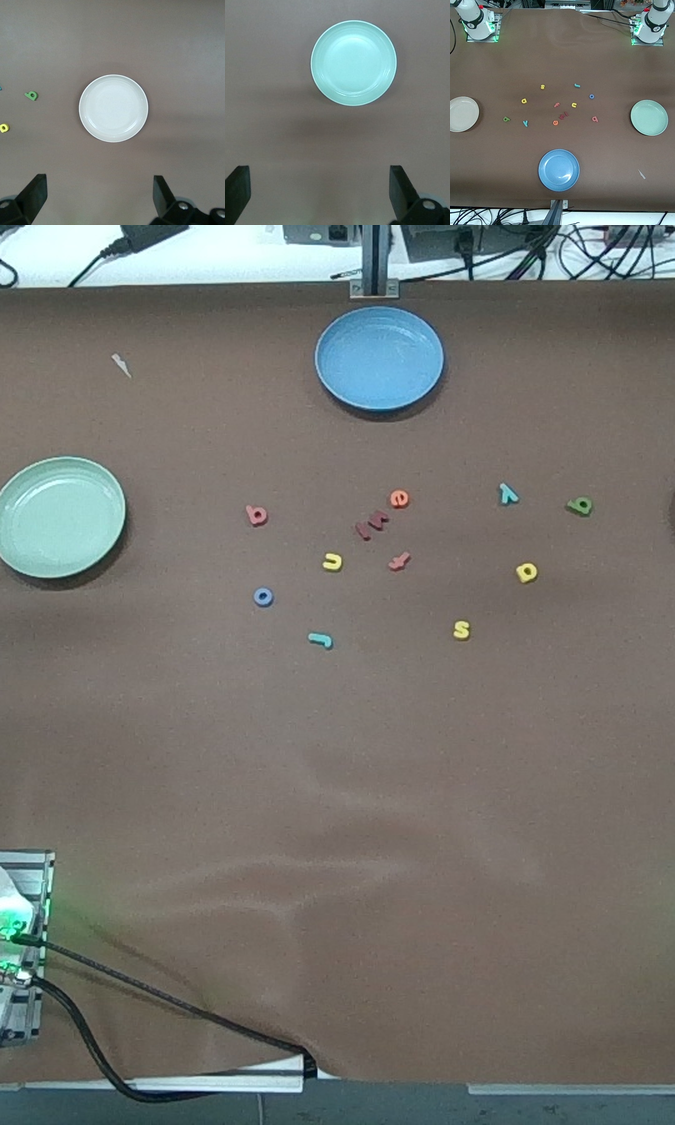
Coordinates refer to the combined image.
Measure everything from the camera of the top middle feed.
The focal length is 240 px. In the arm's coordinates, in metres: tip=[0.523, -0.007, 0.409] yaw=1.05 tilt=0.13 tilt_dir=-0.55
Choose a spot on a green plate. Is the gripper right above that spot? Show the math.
Green plate: at (353, 63)
Where the gripper would land: (331, 70)
Error right in the picture: about 0.051 m
Error up in the picture: about 0.017 m
Picture right, in the arm's axes = (cos(yaw), sin(yaw)) = (cos(1.05), sin(1.05)) = (0.498, 0.867)
Picture up, in the arm's axes = (-sin(yaw), cos(yaw)) = (-0.867, 0.498)
Move = error right * picture right + error up * picture up = 0.051 * (0.498, 0.867) + 0.017 * (-0.867, 0.498) = (0.011, 0.053) m
Goal = tip + move = (0.523, -0.007) + (0.011, 0.053) = (0.534, 0.046) m
Length of the move = sqrt(0.011^2 + 0.053^2) = 0.054 m
Lined up (within 0.02 m)? 0.054 >= 0.02, so no
